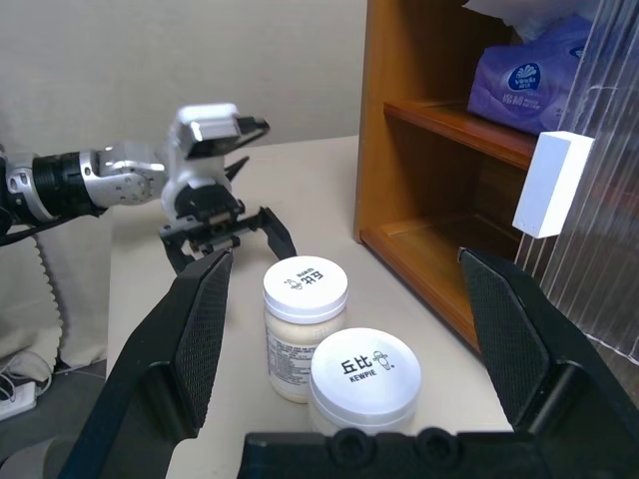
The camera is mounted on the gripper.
[request] What distance separates the spot at x=226, y=201 from the camera?
[reply] It's about 0.325 metres away.
[request] Is the spot at x=188, y=26 set back farther from the camera than the spot at x=292, y=408? (Y/N)
[reply] Y
[request] How far back from the lens is the spot at x=533, y=368?
[reply] Its depth is about 0.071 metres.
[request] Quick one: depth of the spot at x=207, y=370?
[reply] The spot at x=207, y=370 sits about 0.084 metres away.
[request] How far away from the viewer does the spot at x=146, y=56 sit?
[reply] Roughly 0.920 metres from the viewpoint.
